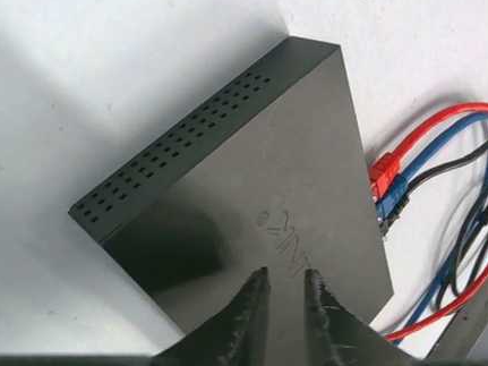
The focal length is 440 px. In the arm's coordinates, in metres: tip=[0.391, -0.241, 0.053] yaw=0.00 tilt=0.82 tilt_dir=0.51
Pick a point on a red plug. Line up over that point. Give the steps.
Red plug: pixel (384, 167)
Spot straight below the gripper: (262, 264)
Offset right in the image ≈ 0.089 m
Offset up in the image ≈ 0.008 m
Image right, in the arm's axes = (cos(yaw), sin(yaw)) = (cos(0.00), sin(0.00)) = (1.000, 0.000)
Image up, in the arm's axes = (-sin(yaw), cos(yaw)) = (0.000, 1.000)
Move = offset right * image right + offset up * image up = 0.089 * (1.000, 0.000) + 0.008 * (0.000, 1.000) = (0.089, 0.008) m
Goal = tip + move = (0.391, -0.241) + (0.089, 0.008) = (0.480, -0.233) m
Length of the move = sqrt(0.089^2 + 0.008^2) = 0.089 m
Lined up already (within 0.02 m)? 0.089 >= 0.02, so no
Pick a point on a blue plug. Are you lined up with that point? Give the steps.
Blue plug: pixel (390, 202)
Spot straight below the gripper: (262, 264)
Offset right in the image ≈ 0.094 m
Offset up in the image ≈ -0.012 m (as if seen from straight overhead; perspective puts the point's pixel above the landing spot)
Image right, in the arm's axes = (cos(yaw), sin(yaw)) = (cos(0.00), sin(0.00)) = (1.000, 0.000)
Image up, in the arm's axes = (-sin(yaw), cos(yaw)) = (0.000, 1.000)
Move = offset right * image right + offset up * image up = 0.094 * (1.000, 0.000) + (-0.012) * (0.000, 1.000) = (0.094, -0.012) m
Goal = tip + move = (0.391, -0.241) + (0.094, -0.012) = (0.485, -0.253) m
Length of the move = sqrt(0.094^2 + (-0.012)^2) = 0.095 m
Lined up (within 0.02 m)? 0.095 >= 0.02, so no
